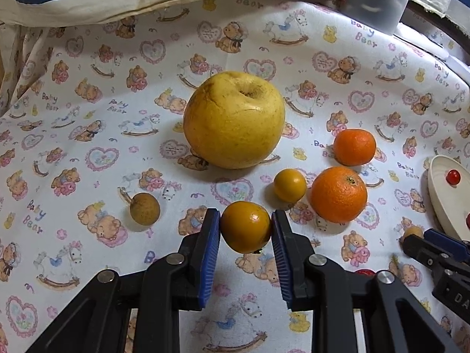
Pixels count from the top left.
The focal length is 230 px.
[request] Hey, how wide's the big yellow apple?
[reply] 82 mm
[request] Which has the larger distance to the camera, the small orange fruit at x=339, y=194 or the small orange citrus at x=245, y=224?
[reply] the small orange fruit
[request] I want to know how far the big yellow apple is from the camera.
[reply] 170 mm
